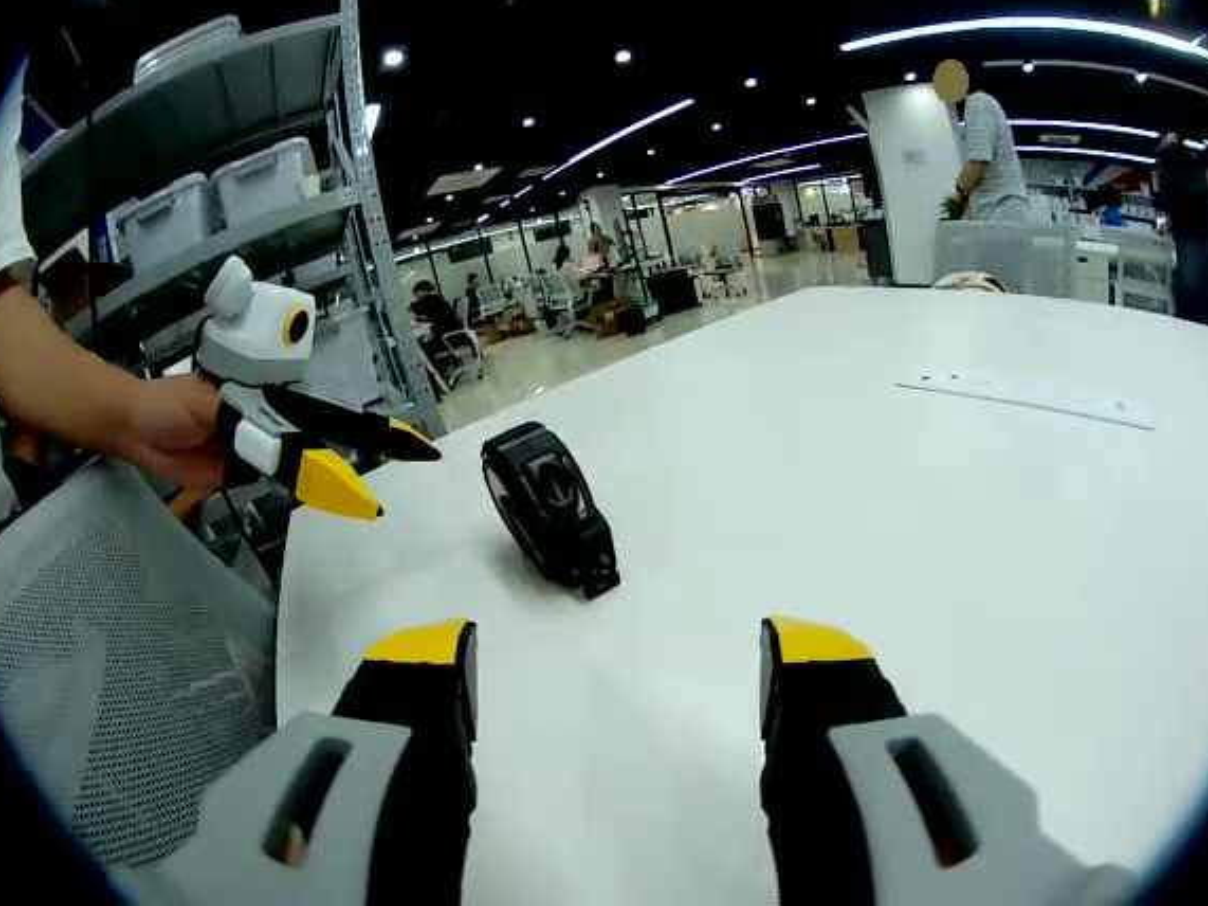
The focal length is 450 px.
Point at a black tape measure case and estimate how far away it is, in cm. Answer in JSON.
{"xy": [540, 492], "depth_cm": 23.6}
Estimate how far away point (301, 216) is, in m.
0.724
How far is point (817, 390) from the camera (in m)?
0.437
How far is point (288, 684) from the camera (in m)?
0.184
